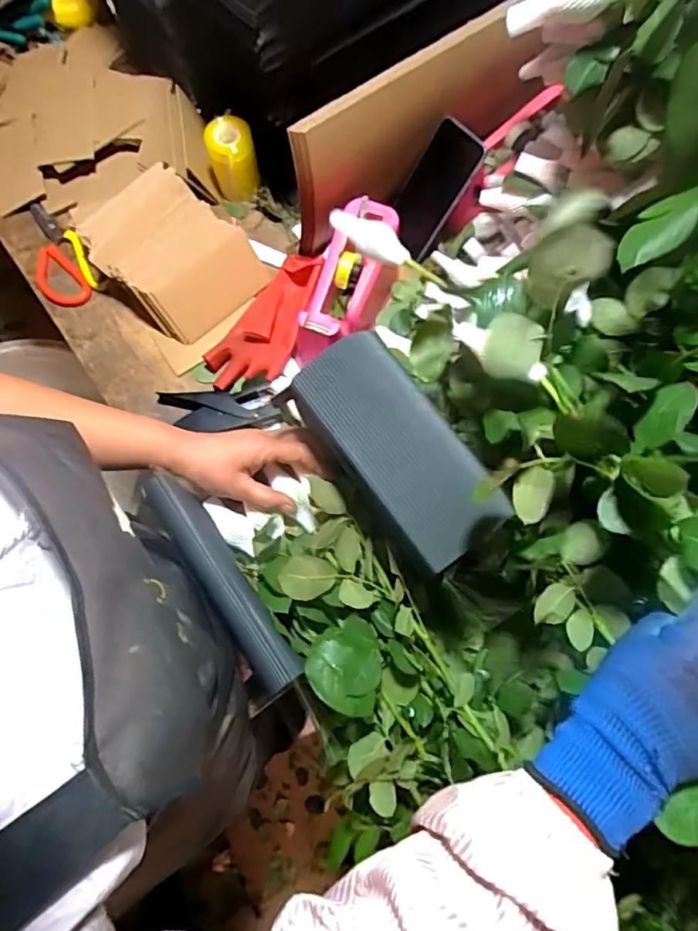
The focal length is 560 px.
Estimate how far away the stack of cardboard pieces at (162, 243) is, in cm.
73.8
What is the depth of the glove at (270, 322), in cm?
71.5
